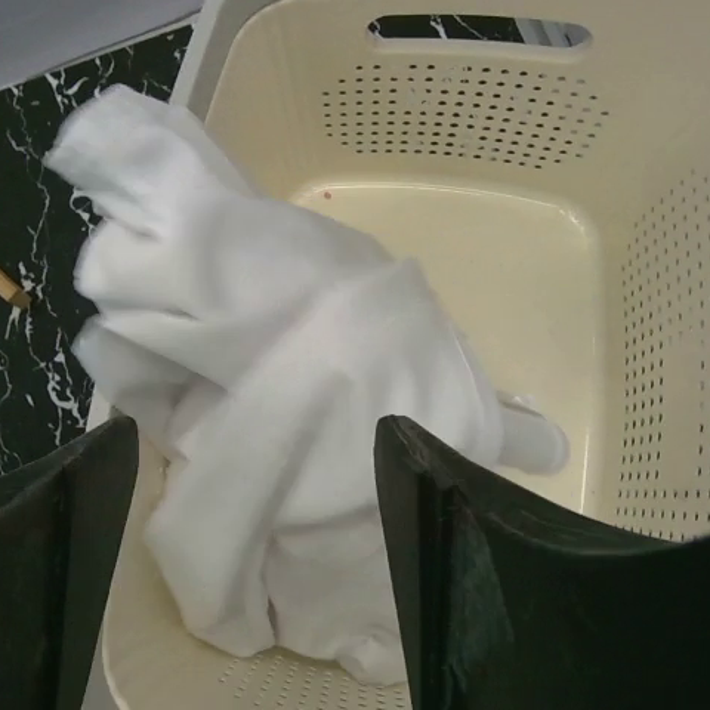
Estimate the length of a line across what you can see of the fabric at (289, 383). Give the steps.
True size ≈ 28.1 cm
Opposite edges: (189, 114), (400, 680)
Size in pixels = sqrt((400 - 189)^2 + (680 - 114)^2) = 604 px
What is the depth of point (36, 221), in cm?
48.1
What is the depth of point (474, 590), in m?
0.079
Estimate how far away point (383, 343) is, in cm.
22.7
